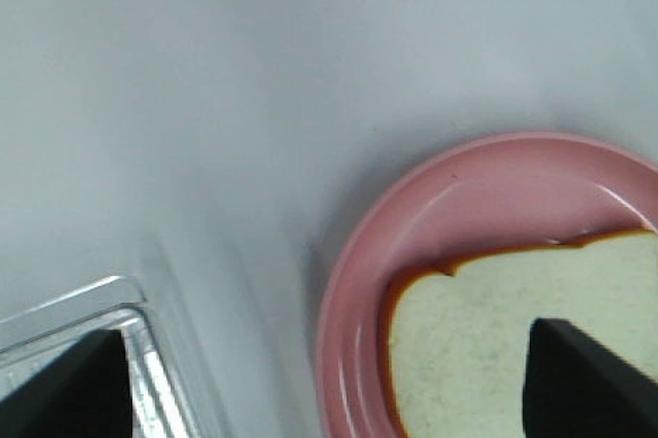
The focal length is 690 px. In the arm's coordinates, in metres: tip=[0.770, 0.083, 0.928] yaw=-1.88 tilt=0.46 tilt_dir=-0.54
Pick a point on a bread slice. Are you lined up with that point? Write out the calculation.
Bread slice: at (457, 318)
Spot straight below the gripper: (261, 293)
Gap right in the picture ≈ 0.085 m
Gap up in the picture ≈ -0.009 m
Picture right, in the arm's axes = (cos(yaw), sin(yaw)) = (cos(-1.88), sin(-1.88)) = (-0.304, -0.953)
Picture up, in the arm's axes = (-sin(yaw), cos(yaw)) = (0.953, -0.304)
Move = gap right × picture right + gap up × picture up = 0.085 × (-0.304, -0.953) + (-0.009) × (0.953, -0.304) = (-0.034, -0.078) m
New position = tip + move = (0.770, 0.083) + (-0.034, -0.078) = (0.736, 0.005) m
Length of the move = √((-0.034)² + (-0.078)²) = 0.085 m
Lined up (within 0.02 m)? 0.085 ≥ 0.02, so no
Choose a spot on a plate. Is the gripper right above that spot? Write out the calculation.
Plate: at (523, 186)
Spot straight below the gripper: (261, 293)
Gap right in the picture ≈ 0.122 m
Gap up in the picture ≈ 0.052 m
Picture right, in the arm's axes = (cos(yaw), sin(yaw)) = (cos(-1.88), sin(-1.88)) = (-0.304, -0.953)
Picture up, in the arm's axes = (-sin(yaw), cos(yaw)) = (0.953, -0.304)
Move = gap right × picture right + gap up × picture up = 0.122 × (-0.304, -0.953) + 0.052 × (0.953, -0.304) = (0.012, -0.132) m
New position = tip + move = (0.770, 0.083) + (0.012, -0.132) = (0.782, -0.049) m
Length of the move = √(0.012² + (-0.132)²) = 0.133 m
Lined up (within 0.02 m)? 0.133 ≥ 0.02, so no
